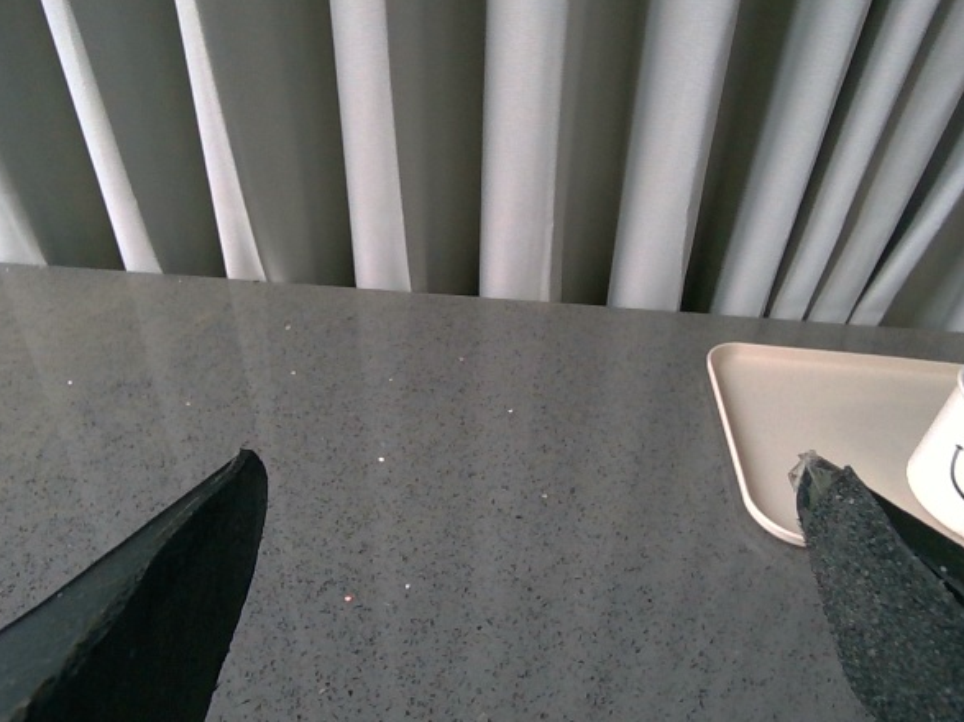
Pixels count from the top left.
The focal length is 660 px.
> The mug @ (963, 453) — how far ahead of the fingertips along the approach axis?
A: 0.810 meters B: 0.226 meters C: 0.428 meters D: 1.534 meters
B
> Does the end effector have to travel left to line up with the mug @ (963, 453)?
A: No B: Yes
A
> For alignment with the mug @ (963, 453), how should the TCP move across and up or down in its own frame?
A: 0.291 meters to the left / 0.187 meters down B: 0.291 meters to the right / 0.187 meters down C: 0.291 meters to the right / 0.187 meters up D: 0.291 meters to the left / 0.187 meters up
B
